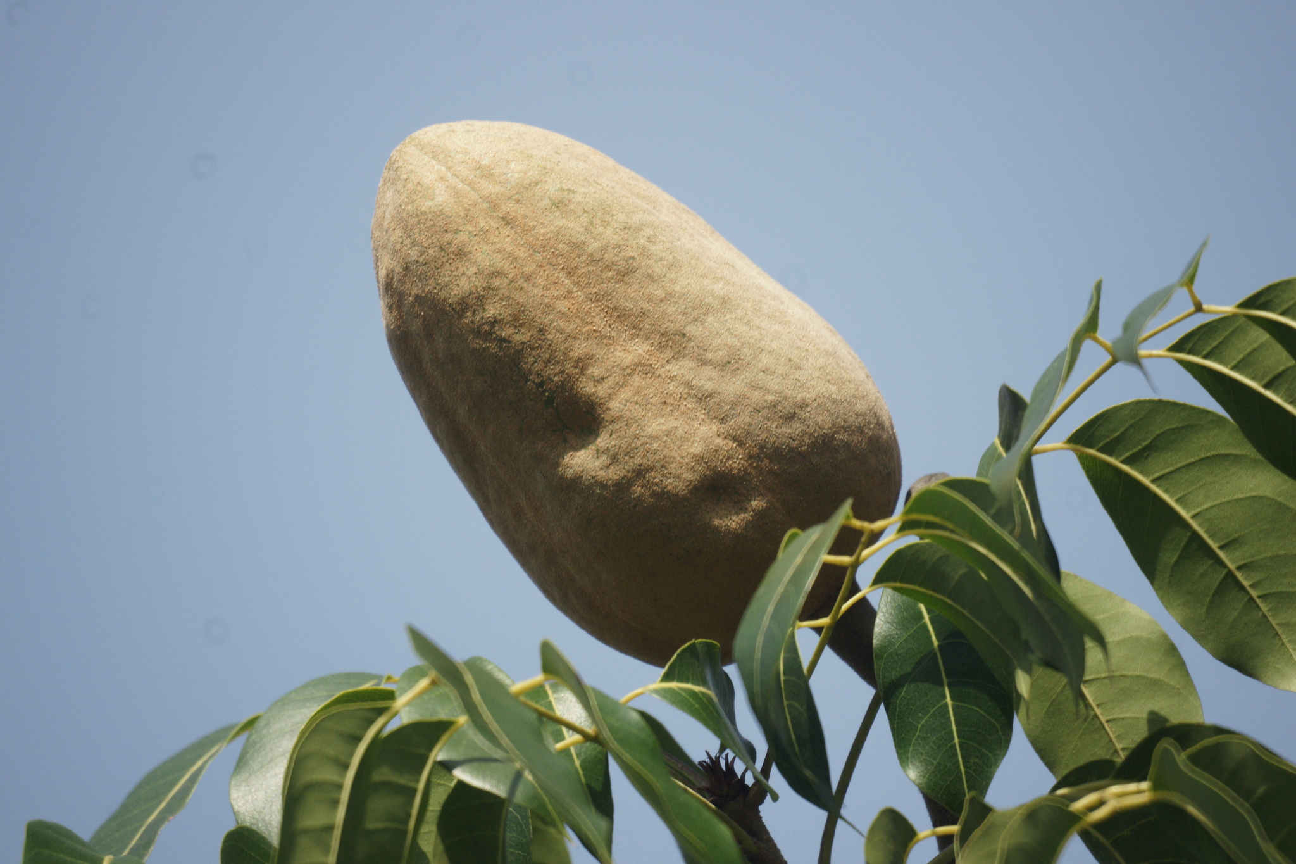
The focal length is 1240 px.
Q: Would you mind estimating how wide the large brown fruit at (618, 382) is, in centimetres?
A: 8.3
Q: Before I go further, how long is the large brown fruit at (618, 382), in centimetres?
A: 14.0
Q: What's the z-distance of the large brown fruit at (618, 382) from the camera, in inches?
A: 10.7
